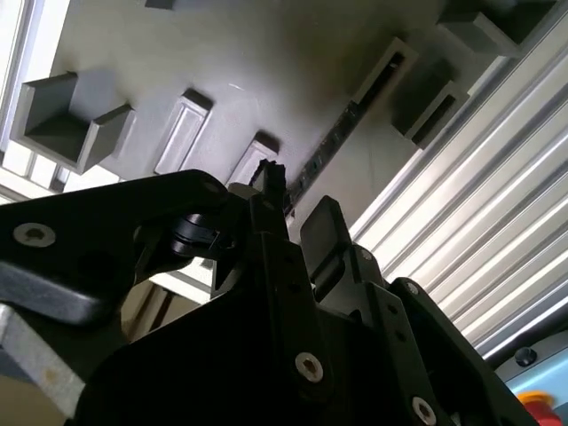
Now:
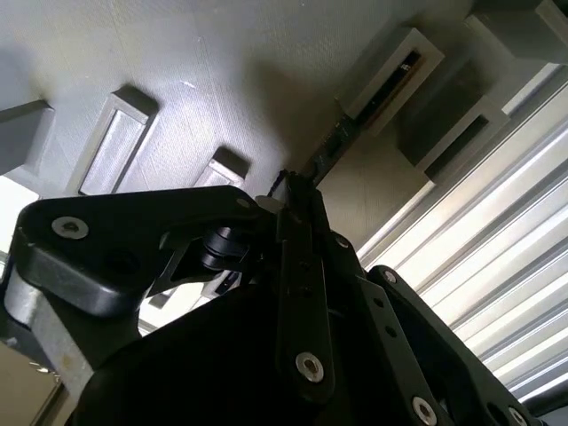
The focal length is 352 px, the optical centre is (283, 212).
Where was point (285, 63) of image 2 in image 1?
[305, 66]
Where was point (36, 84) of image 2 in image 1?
[123, 92]
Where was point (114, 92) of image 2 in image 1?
[183, 94]
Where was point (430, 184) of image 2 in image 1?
[420, 149]
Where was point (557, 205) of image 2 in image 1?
[522, 163]
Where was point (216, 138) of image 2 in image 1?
[256, 124]
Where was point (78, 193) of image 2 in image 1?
[153, 173]
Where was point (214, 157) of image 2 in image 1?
[254, 139]
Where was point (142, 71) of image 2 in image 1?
[201, 78]
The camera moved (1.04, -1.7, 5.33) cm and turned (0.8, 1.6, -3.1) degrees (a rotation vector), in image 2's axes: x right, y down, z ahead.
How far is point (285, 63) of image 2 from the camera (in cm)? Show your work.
In image 1: (305, 66)
Lens distortion: small
Without the rotation = (305, 66) rotated by (-0.8, -1.6, 3.1) degrees = (303, 73)
Disparity in x = 303 − 285 = 18 px
Pixels from centre = 303 − 283 = 20 px
Depth = (focal length × move right − pixels from centre × move ahead) ÷ disparity = (352 × 1.04 − 20 × 5.33) ÷ 18 = (366.08 − 106.6) ÷ 18 = 259.48 ÷ 18 = 14.4 cm
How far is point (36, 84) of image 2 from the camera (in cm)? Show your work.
In image 1: (123, 92)
Lens distortion: small
Without the rotation = (123, 92) rotated by (-0.8, -1.6, 3.1) degrees = (118, 87)
Disparity in x = 118 − 36 = 82 px
Pixels from centre = 118 − 283 = -165 px
Depth = (focal length × move right − pixels from centre × move ahead) ÷ disparity = (352 × 1.04 − (-165) × 5.33) ÷ 82 = (366.08 − (-879.45)) ÷ 82 = 1245.53 ÷ 82 = 15.2 cm
